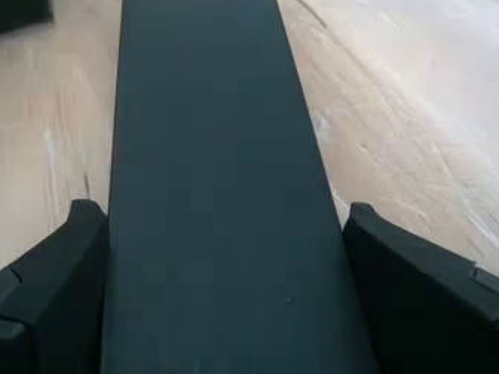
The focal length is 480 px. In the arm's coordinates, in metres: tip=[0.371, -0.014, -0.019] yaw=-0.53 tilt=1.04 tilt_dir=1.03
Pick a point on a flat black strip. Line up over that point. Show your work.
Flat black strip: pixel (213, 177)
Spot straight below the gripper: (236, 230)
Offset right in the picture ≈ -0.007 m
Offset up in the picture ≈ 0.005 m
Picture right, in the arm's axes = (cos(yaw), sin(yaw)) = (cos(-0.53), sin(-0.53)) = (0.863, -0.506)
Picture up, in the arm's axes = (-sin(yaw), cos(yaw)) = (0.506, 0.863)
Move = offset right · picture right + offset up · picture up = -0.007 · (0.863, -0.506) + 0.005 · (0.506, 0.863) = (-0.004, 0.008) m
New position = tip + move = (0.371, -0.014) + (-0.004, 0.008) = (0.367, -0.006) m
Length of the move = √((-0.004)² + 0.008²) = 0.009 m
Already lined up (within 0.02 m)? 0.009 < 0.02, so yes
